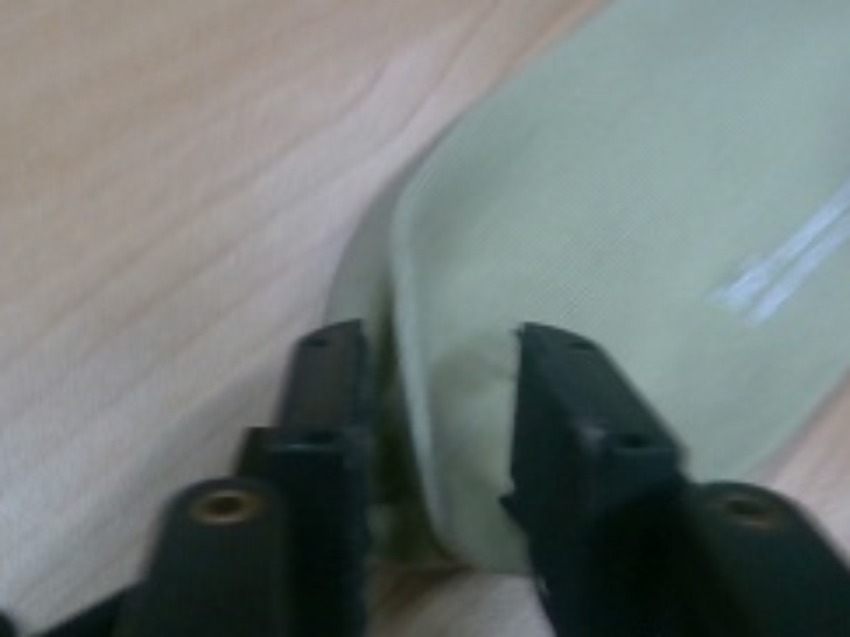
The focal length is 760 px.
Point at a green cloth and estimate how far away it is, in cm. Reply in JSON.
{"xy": [697, 197], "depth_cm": 13.0}
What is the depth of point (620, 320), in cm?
11.6
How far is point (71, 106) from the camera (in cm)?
13.9
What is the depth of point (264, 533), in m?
0.068
